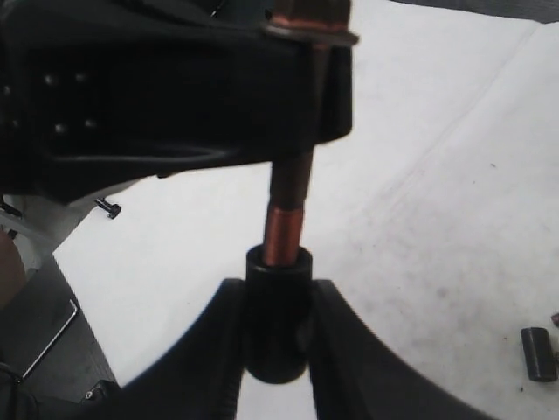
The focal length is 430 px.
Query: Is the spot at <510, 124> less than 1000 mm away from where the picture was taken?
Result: Yes
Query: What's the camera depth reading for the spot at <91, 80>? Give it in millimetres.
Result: 101 mm
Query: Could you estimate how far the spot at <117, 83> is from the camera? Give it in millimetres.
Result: 99 mm
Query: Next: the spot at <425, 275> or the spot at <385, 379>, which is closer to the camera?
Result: The spot at <385, 379>
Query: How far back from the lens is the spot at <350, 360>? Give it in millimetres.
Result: 78 mm
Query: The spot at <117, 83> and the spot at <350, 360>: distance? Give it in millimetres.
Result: 77 mm
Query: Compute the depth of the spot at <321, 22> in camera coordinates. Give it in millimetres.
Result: 81 mm
